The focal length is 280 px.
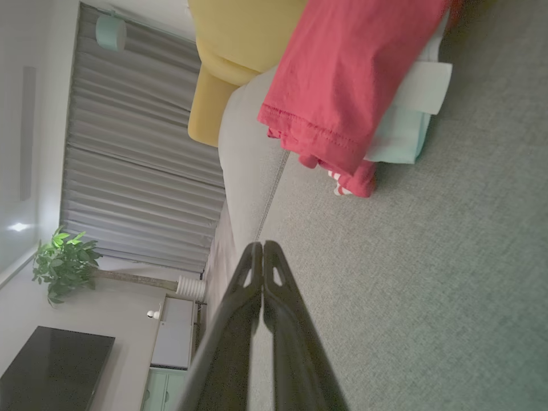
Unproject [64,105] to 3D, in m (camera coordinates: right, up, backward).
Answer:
(-2.462, 1.175, -3.213)

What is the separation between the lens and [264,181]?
65.3 centimetres

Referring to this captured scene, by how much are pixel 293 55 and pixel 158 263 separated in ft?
14.654

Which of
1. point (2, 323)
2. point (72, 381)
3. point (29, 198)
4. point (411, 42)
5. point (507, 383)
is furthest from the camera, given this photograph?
point (29, 198)

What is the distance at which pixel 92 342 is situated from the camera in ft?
8.079

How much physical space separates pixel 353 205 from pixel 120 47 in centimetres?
353.2

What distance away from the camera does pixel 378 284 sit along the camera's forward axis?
17.8 cm

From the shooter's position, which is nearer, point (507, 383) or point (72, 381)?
point (507, 383)

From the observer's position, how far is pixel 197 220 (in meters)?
4.099

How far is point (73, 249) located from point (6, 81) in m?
1.812

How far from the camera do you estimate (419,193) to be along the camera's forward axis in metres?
0.169

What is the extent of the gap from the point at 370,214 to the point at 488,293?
89 millimetres

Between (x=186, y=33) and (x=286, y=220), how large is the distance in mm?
3403

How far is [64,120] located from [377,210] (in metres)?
4.136

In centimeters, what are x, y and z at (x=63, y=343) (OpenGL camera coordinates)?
(-194.4, -126.9, -235.8)

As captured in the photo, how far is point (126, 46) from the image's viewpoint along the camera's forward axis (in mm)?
3229

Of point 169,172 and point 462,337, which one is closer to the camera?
point 462,337

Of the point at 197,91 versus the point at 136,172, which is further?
the point at 136,172

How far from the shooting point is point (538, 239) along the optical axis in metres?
0.112

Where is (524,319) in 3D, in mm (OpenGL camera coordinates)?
(100, -45, -109)

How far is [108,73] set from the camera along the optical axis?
3.265 metres

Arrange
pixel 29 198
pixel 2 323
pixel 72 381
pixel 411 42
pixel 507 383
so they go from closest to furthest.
pixel 507 383, pixel 411 42, pixel 72 381, pixel 2 323, pixel 29 198

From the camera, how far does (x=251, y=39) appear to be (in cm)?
87.6
